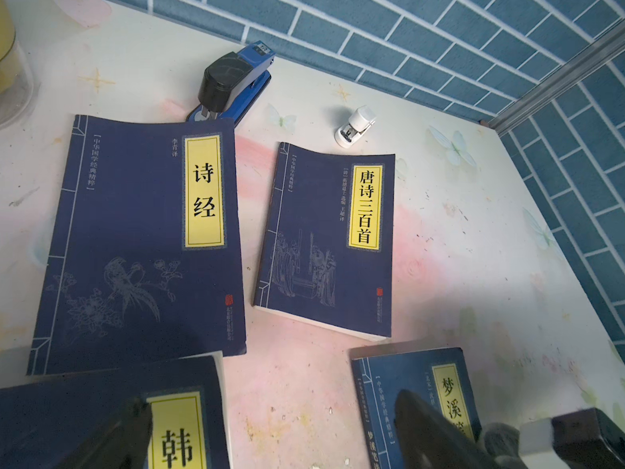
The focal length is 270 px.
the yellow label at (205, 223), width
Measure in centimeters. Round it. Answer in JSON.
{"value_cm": 3}
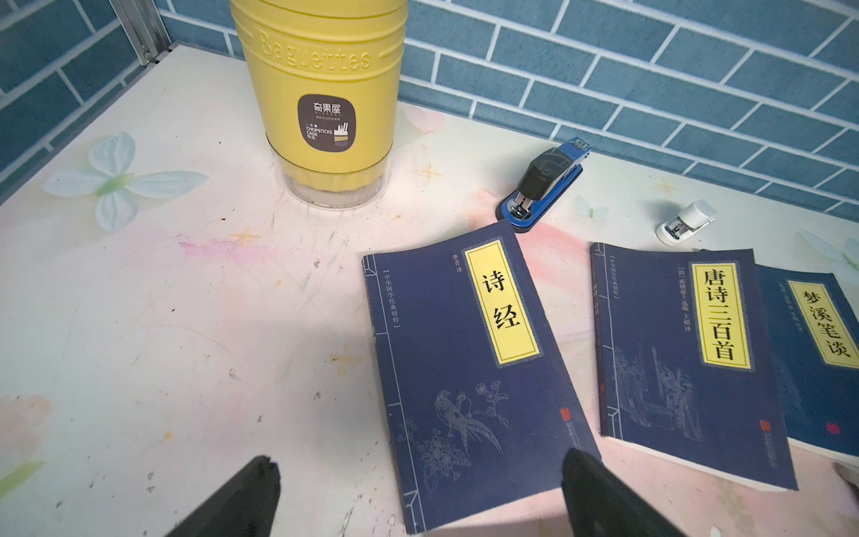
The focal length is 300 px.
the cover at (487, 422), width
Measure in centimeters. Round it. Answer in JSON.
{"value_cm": 13}
